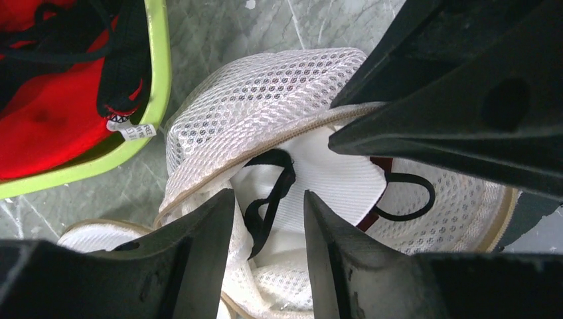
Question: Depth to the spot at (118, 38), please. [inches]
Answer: 5.9 inches

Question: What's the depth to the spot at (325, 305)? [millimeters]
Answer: 69 millimeters

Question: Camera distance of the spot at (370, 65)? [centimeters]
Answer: 9.0 centimeters

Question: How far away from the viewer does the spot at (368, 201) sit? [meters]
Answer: 0.154 meters

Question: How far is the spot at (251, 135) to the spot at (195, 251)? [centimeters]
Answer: 5.9 centimeters

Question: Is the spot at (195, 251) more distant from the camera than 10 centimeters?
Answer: no

